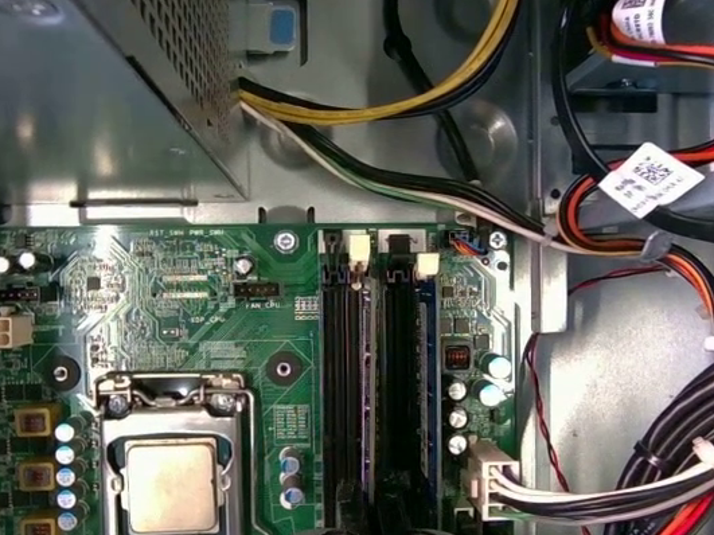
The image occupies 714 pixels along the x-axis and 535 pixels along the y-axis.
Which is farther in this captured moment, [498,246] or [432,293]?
[498,246]

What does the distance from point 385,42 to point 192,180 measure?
0.093 m

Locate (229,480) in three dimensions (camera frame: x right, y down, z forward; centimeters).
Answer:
(-4.3, 7.1, 17.3)

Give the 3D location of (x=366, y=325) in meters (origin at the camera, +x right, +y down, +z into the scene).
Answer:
(0.003, 0.018, 0.160)

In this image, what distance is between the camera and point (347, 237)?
17.9cm

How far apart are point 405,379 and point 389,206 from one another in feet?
0.203

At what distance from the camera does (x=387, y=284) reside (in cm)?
16.4

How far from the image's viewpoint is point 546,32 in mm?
195

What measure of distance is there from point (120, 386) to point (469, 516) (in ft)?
0.402

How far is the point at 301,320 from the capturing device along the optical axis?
181mm

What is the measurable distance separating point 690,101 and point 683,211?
0.105 metres

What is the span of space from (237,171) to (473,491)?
0.122 metres

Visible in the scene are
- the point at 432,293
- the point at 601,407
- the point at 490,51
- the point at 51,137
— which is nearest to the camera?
the point at 51,137

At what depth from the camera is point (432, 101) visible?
0.483ft

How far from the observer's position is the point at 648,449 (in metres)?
0.146

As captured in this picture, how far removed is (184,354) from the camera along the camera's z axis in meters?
0.177

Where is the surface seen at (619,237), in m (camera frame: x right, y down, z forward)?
(0.082, -0.009, 0.170)

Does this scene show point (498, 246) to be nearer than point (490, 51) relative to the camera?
No

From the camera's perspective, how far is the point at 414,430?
6.49 inches

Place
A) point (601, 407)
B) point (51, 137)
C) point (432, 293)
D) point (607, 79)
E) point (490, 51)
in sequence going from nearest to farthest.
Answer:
point (51, 137) → point (490, 51) → point (432, 293) → point (607, 79) → point (601, 407)

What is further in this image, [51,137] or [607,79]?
[607,79]

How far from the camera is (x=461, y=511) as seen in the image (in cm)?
17.6

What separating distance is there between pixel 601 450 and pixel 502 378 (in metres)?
0.061
